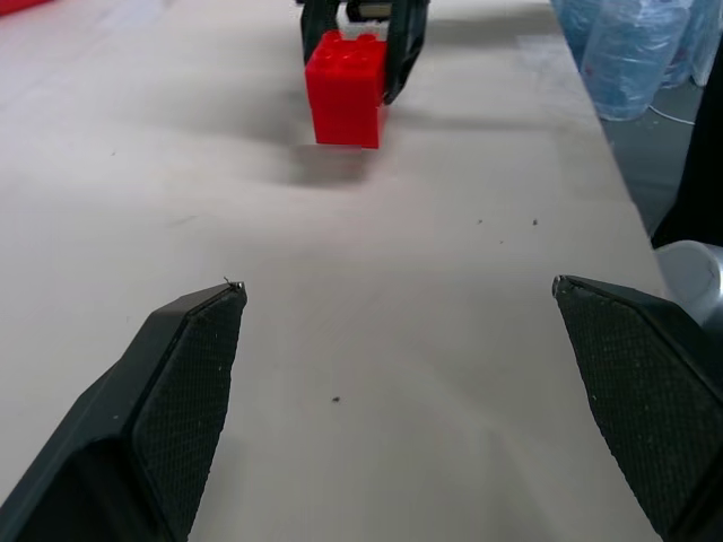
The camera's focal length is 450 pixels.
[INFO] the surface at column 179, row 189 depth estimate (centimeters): 23.0
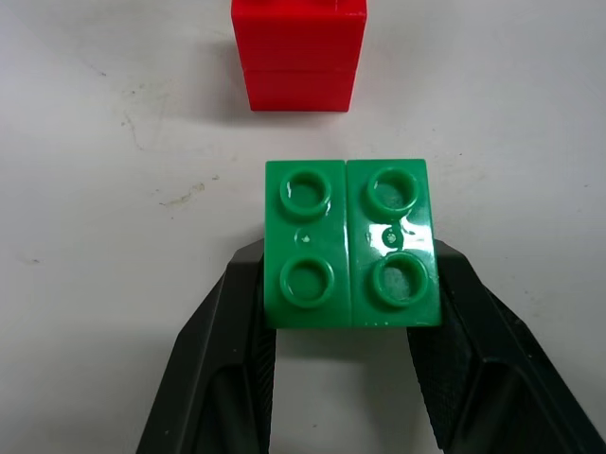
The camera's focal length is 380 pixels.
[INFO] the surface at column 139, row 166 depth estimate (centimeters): 11.5
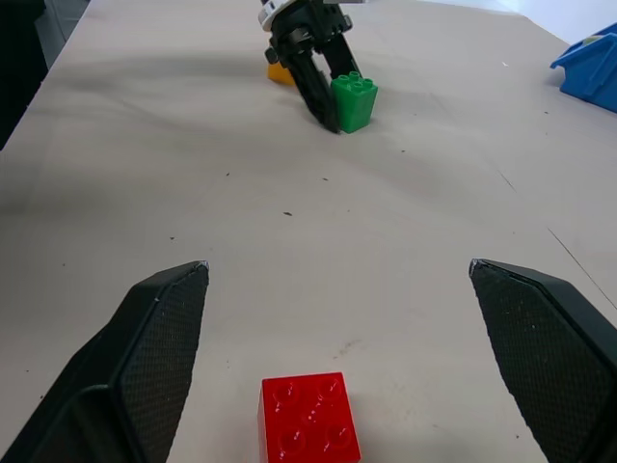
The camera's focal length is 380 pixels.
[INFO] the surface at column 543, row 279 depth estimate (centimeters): 7.8
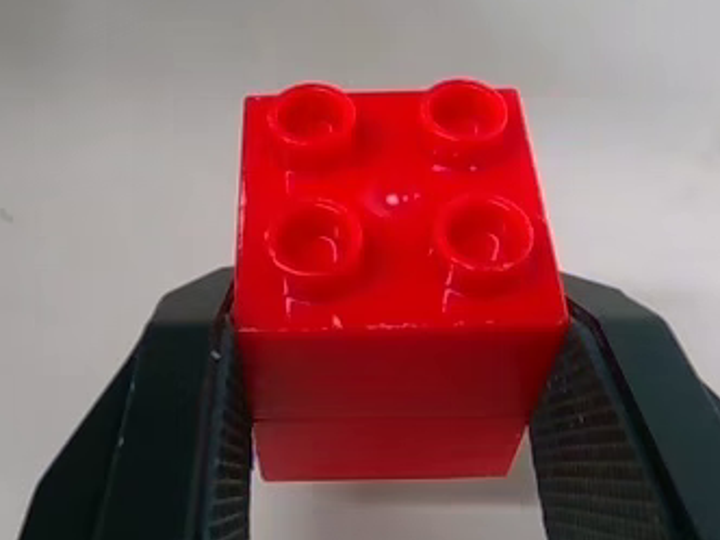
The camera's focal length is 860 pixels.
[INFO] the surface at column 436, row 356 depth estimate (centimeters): 8.3
